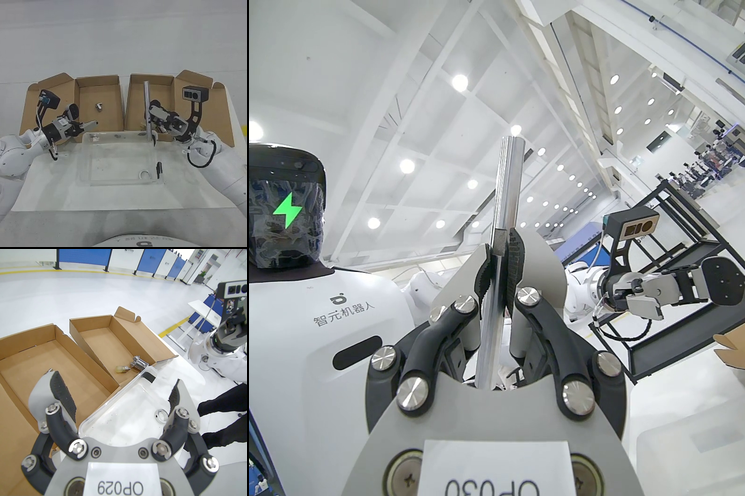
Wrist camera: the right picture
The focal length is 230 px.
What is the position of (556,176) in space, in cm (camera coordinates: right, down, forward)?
(150.8, -191.1, 619.6)

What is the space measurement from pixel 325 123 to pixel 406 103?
1008 millimetres

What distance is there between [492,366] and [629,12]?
4.258 meters

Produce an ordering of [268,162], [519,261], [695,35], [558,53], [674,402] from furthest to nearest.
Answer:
1. [558,53]
2. [695,35]
3. [674,402]
4. [268,162]
5. [519,261]

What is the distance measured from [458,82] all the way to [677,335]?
3.799 metres

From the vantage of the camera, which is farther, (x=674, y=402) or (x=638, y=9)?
(x=638, y=9)

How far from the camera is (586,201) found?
6331 mm

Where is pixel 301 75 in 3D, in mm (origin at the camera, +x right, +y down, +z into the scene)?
(-2129, -1875, 2299)

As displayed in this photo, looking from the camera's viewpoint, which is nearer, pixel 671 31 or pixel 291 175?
pixel 291 175

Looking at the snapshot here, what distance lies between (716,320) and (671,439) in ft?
3.663

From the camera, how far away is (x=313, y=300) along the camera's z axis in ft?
1.042

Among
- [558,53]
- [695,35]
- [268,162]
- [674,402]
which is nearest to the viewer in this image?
[268,162]

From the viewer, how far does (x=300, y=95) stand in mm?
2431

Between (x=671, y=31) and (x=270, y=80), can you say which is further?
(x=671, y=31)

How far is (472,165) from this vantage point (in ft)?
15.120

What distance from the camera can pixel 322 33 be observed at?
2.139 meters

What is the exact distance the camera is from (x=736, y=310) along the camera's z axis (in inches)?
38.98

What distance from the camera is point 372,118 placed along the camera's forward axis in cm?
276.6

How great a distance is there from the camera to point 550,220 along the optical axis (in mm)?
6494

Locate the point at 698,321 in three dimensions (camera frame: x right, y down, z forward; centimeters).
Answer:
(106.2, 39.5, 114.7)

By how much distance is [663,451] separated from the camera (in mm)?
300

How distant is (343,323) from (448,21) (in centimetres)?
364.7

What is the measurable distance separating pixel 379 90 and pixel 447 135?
127.4 centimetres
